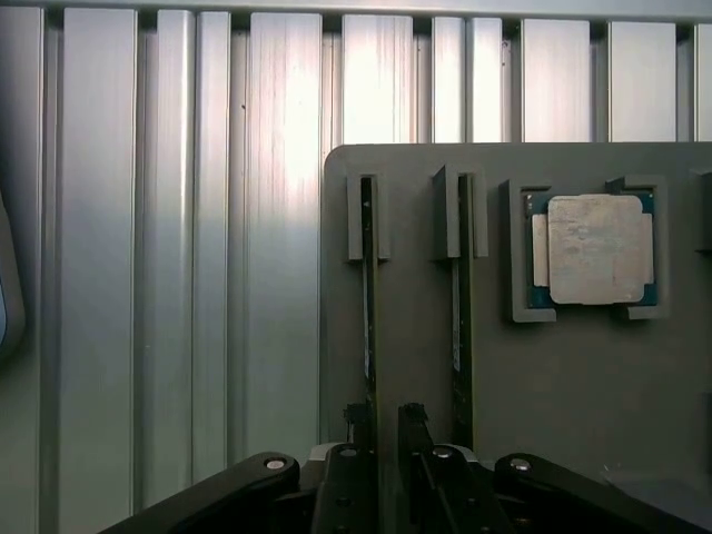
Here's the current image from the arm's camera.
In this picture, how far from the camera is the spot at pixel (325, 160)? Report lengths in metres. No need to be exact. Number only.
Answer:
0.19
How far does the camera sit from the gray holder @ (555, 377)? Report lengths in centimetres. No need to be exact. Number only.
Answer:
18
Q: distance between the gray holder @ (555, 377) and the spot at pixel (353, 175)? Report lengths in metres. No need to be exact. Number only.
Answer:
0.12
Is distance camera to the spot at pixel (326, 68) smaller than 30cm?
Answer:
yes
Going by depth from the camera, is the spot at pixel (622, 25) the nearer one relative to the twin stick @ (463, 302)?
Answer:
no
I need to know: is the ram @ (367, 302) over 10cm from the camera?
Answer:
yes
